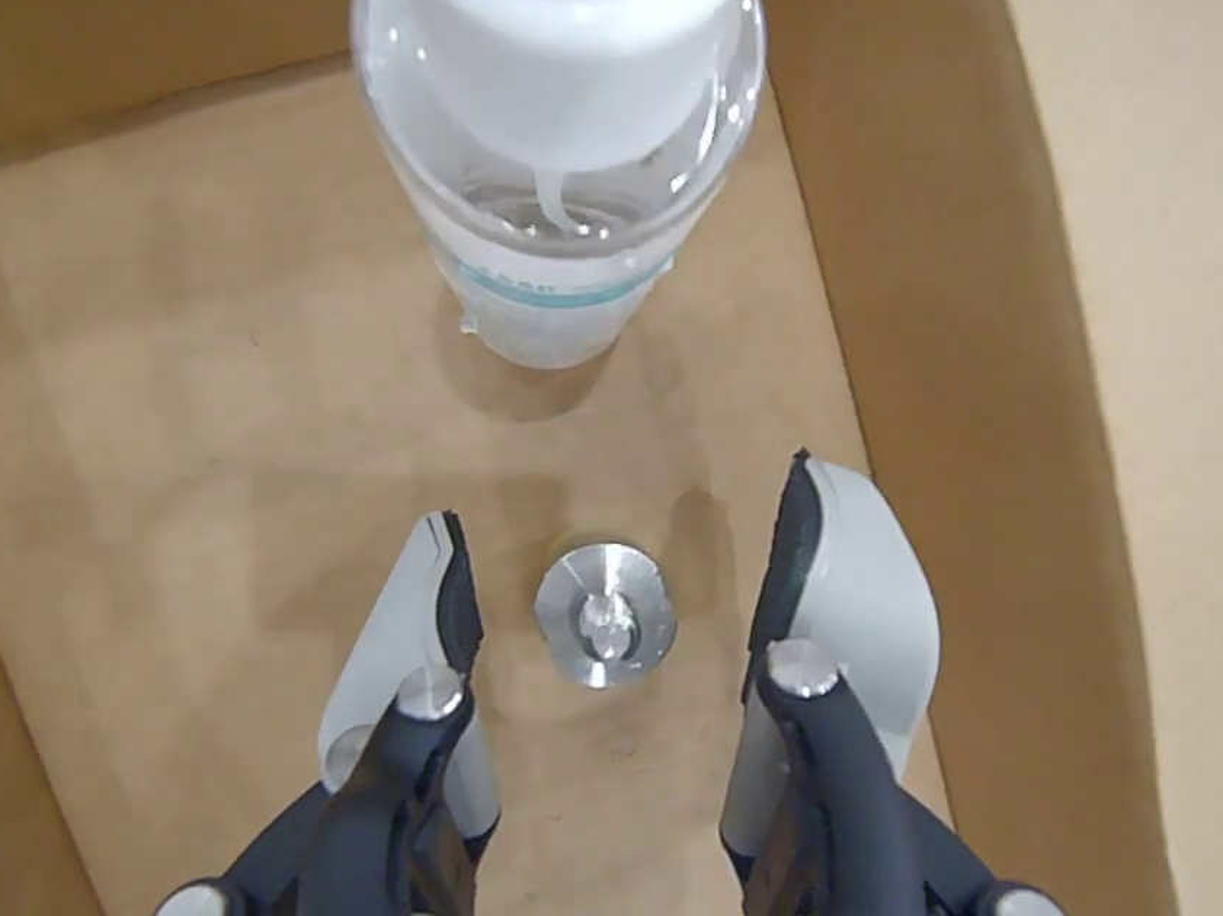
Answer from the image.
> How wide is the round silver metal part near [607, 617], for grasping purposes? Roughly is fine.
3 centimeters.
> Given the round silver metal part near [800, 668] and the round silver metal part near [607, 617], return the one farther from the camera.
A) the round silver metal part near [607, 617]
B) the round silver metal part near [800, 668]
A
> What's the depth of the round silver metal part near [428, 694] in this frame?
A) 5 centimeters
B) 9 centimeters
B
